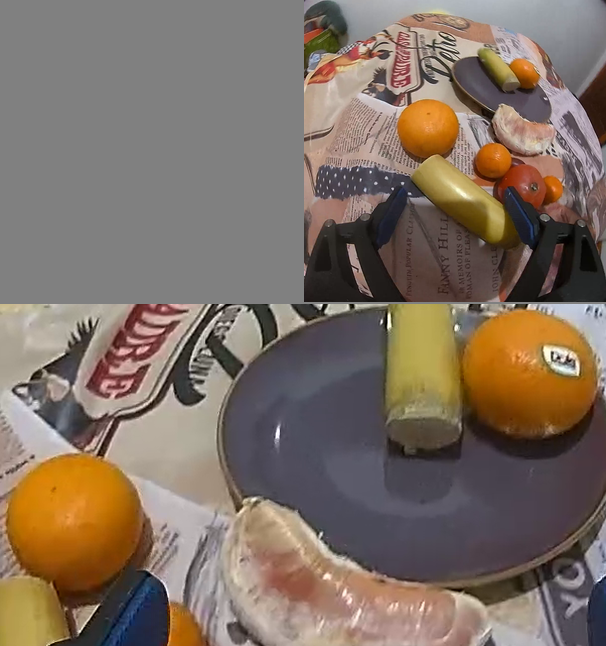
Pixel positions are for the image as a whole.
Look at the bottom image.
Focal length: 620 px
need width of the orange at <528, 373> -> Roughly 7 cm.
Which is more close to camera, the pomelo segment at <354, 613> or the dark plate at <354, 481>? -> The pomelo segment, it seems.
